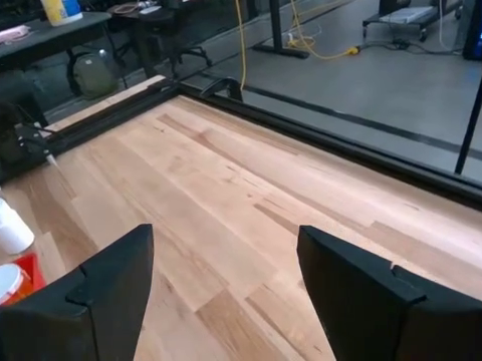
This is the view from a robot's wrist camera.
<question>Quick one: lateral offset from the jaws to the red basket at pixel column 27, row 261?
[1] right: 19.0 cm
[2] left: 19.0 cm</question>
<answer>[2]</answer>
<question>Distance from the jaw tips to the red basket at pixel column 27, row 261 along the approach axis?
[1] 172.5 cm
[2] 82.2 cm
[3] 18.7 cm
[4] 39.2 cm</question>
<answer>[3]</answer>
